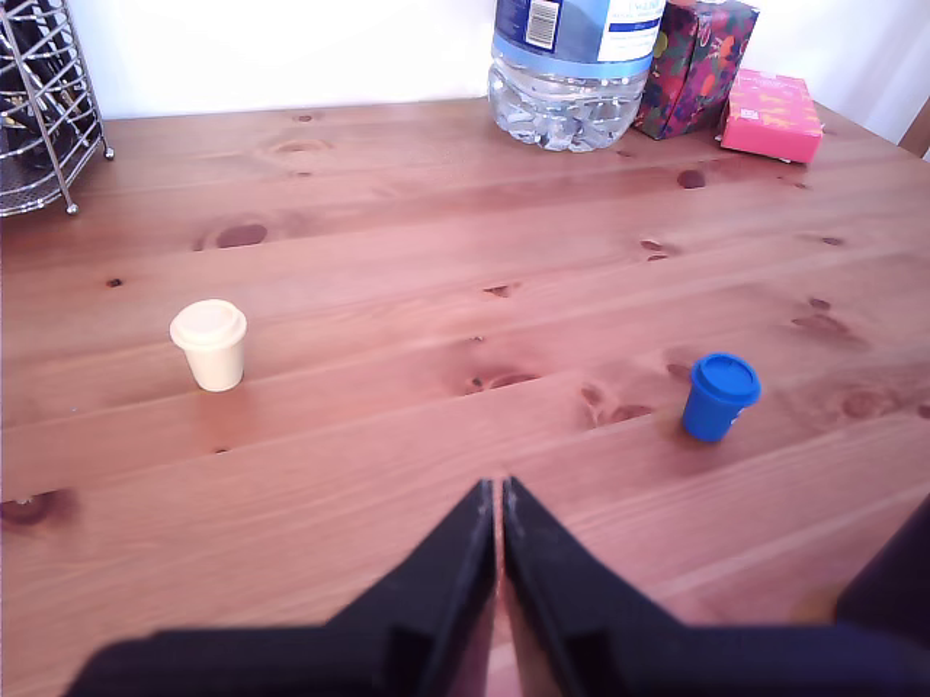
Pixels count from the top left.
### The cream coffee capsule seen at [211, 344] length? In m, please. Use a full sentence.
At its longest, the cream coffee capsule seen at [211, 344] measures roughly 0.050 metres.

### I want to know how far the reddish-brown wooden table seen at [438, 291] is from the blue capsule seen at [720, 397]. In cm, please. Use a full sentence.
The vector from the reddish-brown wooden table seen at [438, 291] to the blue capsule seen at [720, 397] has a length of 20.0 centimetres.

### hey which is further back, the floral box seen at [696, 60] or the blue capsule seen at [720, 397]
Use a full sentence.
As for the floral box seen at [696, 60] and the blue capsule seen at [720, 397], the farther away is the floral box.

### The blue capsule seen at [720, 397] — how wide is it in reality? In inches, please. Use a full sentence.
The real-world width of the blue capsule seen at [720, 397] is close to 1.3 inches.

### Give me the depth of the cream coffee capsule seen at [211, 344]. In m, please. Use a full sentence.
The cream coffee capsule seen at [211, 344] appears at a camera distance of 0.336 metres.

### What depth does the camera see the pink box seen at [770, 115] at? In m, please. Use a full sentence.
Relative to the camera, the pink box seen at [770, 115] sits at a depth of 0.662 metres.

